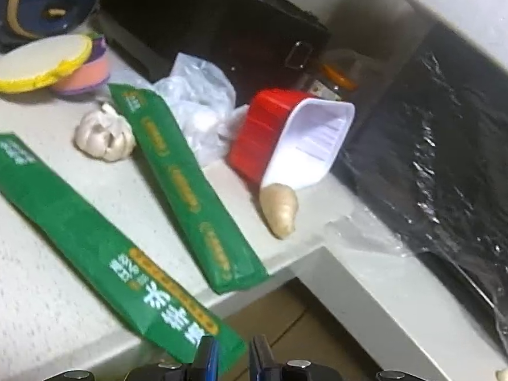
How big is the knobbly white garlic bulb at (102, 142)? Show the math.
True size ≈ 4.5 cm
Edge pixels: (91, 158), (121, 115)
Apparent size = √((121 - 91)² + (158 - 115)²) = 52 px
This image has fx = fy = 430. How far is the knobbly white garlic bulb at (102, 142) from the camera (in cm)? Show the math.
Distance = focal length × true size / apparent size = 430 × 4.5 / 52 = 37.2 cm
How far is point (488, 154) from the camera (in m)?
0.45
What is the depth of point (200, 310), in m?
0.27
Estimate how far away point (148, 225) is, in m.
0.34
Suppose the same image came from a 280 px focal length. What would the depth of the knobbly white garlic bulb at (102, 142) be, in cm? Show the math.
Distance = focal length × true size / apparent size = 280 × 4.5 / 52 = 24.2 cm
